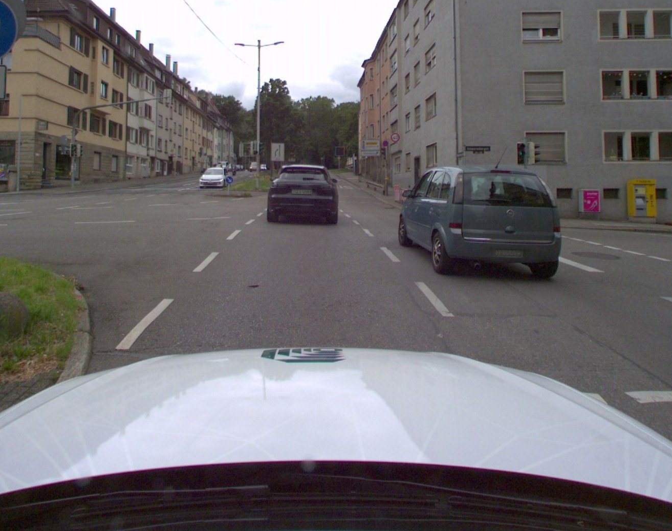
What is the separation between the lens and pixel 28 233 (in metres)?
9.84

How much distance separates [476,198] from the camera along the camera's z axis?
680 centimetres

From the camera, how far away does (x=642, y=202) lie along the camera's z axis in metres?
22.0

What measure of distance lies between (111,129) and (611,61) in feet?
127

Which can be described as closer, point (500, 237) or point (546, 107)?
point (500, 237)

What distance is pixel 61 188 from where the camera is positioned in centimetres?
3245

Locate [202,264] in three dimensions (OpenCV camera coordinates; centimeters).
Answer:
(-203, -3, 746)

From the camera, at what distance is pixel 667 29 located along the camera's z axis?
75.2 feet

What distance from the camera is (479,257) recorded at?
6754 millimetres

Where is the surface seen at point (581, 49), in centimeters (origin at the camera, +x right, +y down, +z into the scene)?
(1080, -944, 2150)

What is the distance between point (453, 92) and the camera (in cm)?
2297

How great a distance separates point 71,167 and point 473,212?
31.5 m

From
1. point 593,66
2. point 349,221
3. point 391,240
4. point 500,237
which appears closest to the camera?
point 500,237

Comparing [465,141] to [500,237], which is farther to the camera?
[465,141]

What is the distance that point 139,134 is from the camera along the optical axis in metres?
50.0

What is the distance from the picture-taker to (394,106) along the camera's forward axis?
38.6 metres

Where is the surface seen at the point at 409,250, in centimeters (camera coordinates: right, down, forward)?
(129, -30, 932)

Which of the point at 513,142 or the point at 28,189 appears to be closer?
the point at 513,142

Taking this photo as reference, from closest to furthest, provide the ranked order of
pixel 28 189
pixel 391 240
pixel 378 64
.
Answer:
pixel 391 240 < pixel 28 189 < pixel 378 64

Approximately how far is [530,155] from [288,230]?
12.3 meters

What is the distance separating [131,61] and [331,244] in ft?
146

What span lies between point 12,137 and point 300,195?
27.3 metres

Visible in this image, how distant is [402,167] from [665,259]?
27.2 metres
